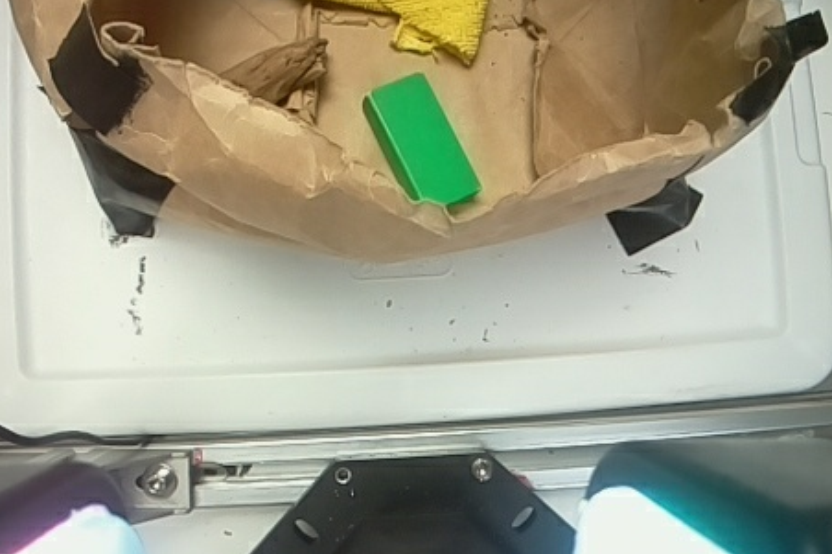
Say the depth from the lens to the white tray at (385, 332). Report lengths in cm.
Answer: about 27.8 centimeters
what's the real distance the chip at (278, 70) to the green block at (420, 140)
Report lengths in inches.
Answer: about 2.7 inches
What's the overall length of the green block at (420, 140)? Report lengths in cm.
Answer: about 6.2 centimeters
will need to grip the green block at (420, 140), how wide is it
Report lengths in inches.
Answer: about 1.3 inches
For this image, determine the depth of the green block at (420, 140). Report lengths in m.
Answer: about 0.269 meters
